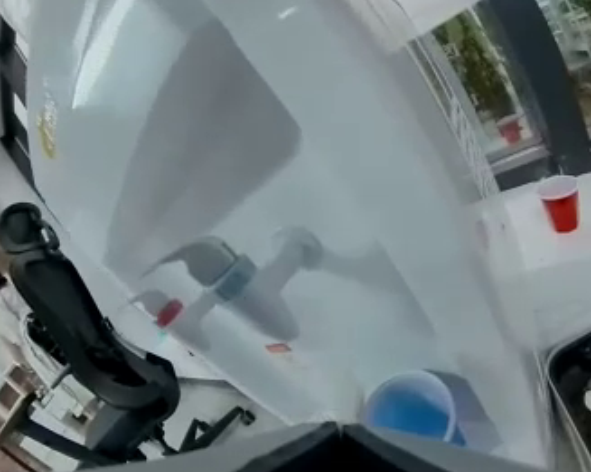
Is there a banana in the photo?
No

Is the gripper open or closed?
The gripper appears to be closed.

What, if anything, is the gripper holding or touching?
Nothing that can be seen

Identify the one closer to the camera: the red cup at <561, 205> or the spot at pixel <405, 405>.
spot at pixel <405, 405>

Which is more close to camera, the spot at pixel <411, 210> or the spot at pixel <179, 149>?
spot at pixel <411, 210>

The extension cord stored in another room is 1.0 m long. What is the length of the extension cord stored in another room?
The extension cord is 1.0 m long.

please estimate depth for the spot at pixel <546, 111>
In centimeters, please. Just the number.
39.3

